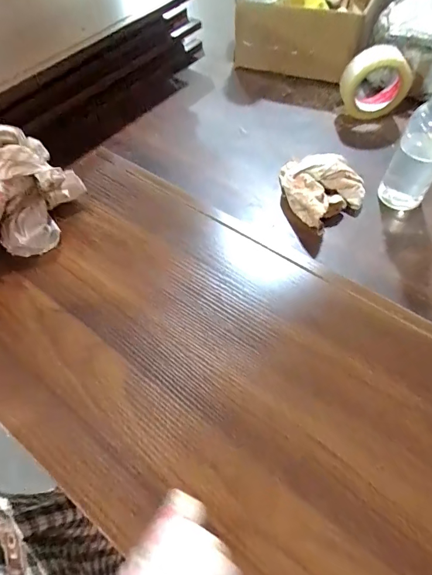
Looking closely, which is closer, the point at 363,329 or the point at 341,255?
the point at 363,329

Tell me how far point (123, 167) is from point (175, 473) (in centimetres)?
41.9

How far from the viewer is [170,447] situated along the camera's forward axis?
13.36 inches

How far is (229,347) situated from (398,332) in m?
0.177

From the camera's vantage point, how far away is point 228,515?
0.305m

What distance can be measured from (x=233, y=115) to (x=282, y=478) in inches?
23.62

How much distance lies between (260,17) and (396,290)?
1.788 feet

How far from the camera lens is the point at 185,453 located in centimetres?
33.4

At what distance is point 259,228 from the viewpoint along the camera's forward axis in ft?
1.737

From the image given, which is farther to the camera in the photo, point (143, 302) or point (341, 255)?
point (341, 255)

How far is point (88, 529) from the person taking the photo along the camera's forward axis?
1.600ft

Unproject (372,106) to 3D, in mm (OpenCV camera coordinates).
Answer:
(271, -314, 620)

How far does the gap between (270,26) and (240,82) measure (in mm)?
104

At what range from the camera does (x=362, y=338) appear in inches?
14.55

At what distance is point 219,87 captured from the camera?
2.283 feet

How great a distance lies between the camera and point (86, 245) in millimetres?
469

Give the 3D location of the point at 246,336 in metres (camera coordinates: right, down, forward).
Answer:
(0.034, 0.054, 0.390)

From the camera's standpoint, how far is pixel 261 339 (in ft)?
1.273

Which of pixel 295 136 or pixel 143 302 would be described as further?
pixel 295 136

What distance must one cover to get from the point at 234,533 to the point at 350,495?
0.345 ft

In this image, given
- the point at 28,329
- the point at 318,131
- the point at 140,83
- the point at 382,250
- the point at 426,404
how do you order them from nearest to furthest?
1. the point at 426,404
2. the point at 28,329
3. the point at 382,250
4. the point at 318,131
5. the point at 140,83

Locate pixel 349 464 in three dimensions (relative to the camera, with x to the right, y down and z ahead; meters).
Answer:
(0.119, 0.159, 0.321)

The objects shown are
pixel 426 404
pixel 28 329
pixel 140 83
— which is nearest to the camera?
pixel 426 404
